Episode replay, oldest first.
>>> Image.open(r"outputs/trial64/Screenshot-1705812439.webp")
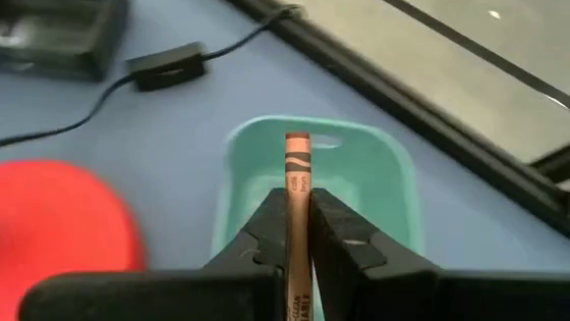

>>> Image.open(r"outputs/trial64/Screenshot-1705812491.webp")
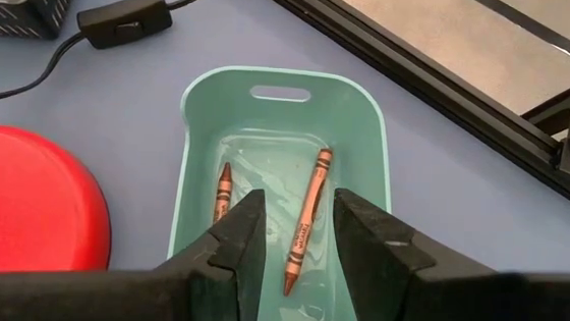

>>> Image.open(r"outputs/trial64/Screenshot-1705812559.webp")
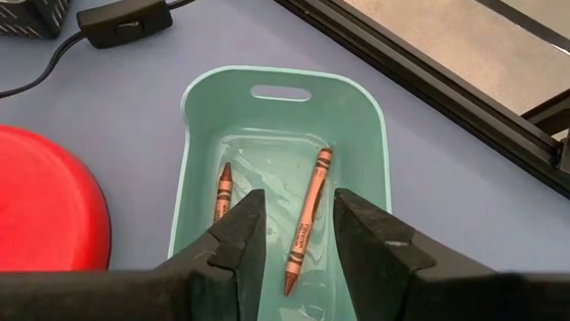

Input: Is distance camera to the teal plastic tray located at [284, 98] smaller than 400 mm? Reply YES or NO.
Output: YES
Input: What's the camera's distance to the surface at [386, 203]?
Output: Roughly 157 mm
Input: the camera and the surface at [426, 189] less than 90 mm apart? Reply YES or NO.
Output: NO
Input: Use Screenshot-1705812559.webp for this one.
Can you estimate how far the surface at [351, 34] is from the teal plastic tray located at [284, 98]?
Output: Roughly 87 mm
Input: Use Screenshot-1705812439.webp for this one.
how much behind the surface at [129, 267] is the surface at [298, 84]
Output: Roughly 94 mm
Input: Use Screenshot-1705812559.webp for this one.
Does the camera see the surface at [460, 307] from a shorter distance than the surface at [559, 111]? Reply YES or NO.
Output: YES
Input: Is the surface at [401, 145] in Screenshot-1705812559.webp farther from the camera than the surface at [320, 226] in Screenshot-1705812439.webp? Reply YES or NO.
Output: YES
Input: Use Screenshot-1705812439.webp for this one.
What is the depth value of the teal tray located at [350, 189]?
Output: Roughly 237 mm
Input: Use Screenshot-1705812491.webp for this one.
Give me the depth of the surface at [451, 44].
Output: Roughly 1286 mm
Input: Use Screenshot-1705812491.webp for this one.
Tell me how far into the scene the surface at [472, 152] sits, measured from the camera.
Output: Roughly 237 mm
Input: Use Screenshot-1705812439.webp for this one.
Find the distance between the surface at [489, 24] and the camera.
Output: Roughly 1509 mm
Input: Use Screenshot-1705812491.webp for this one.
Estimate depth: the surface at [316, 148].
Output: Roughly 222 mm
